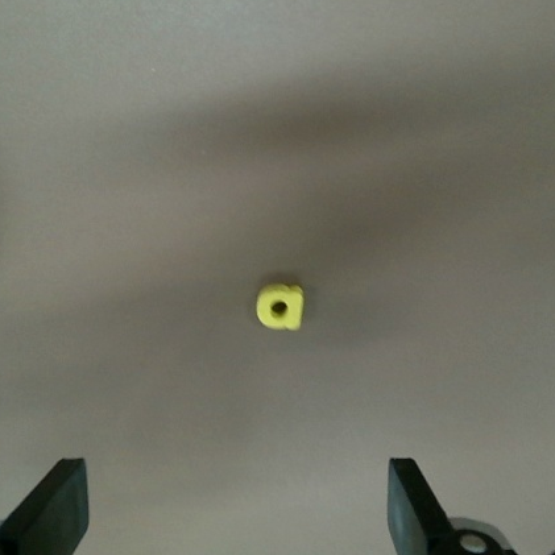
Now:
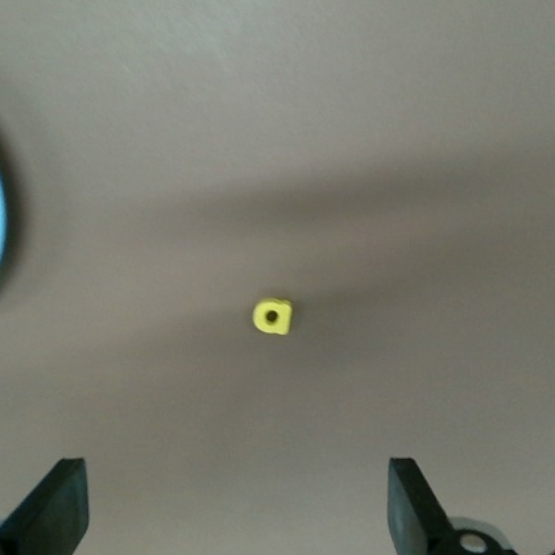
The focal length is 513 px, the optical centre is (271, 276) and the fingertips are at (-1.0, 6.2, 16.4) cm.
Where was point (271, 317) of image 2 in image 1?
[279, 309]
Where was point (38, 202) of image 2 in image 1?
out of view
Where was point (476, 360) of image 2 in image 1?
[529, 340]
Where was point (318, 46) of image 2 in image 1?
out of view
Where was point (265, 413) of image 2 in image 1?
[277, 417]
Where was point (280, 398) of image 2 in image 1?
[294, 400]
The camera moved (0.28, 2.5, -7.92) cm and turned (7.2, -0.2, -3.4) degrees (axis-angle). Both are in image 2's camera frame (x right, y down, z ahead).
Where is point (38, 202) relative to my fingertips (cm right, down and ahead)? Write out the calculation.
Same point in image 1: out of view, so can't triangulate
Estimated depth ≈ 33.9 cm
Right of the camera = (x − centre x) × depth ÷ focal length = (38 − 271) × 33.9 ÷ 513 = -15.4 cm
Down from the camera = (y − centre y) × depth ÷ focal length = (202 − 276) × 33.9 ÷ 513 = -4.9 cm
From the fingertips = (right, down, depth) − fingertips = (-15.4, -4.9, 33.9) − (-1.0, 6.2, 16.4) = (-14.4, -11.1, 17.5) cm
Between the fingers? no
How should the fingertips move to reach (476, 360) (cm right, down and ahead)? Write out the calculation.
Same point in image 1: (529, 340)
Lens distortion: small
With the camera's turn undone = (529, 340) rotated by (-7.2, 0.2, 3.4) degrees = (532, 423)
Parallax in y = 423 − 360 = 63 px
Pixels from centre = 423 − 276 = 147 px
Depth = (focal length × move down − pixels from centre × move ahead) ÷ parallax = (513 × 2.5 − 147 × (-7.92)) ÷ 63 = (1282.5 − (-1164.24)) ÷ 63 = 2446.74 ÷ 63 = 38.8 cm
Right of the camera = (x − centre x) × depth ÷ focal length = (476 − 271) × 38.8 ÷ 513 = 15.5 cm
Down from the camera = (y − centre y) × depth ÷ focal length = (360 − 276) × 38.8 ÷ 513 = 6.4 cm
From the fingertips = (right, down, depth) − fingertips = (15.5, 6.4, 38.8) − (-1.0, 6.2, 16.4) = (16.5, 0.2, 22.4) cm
Between the fingers? no
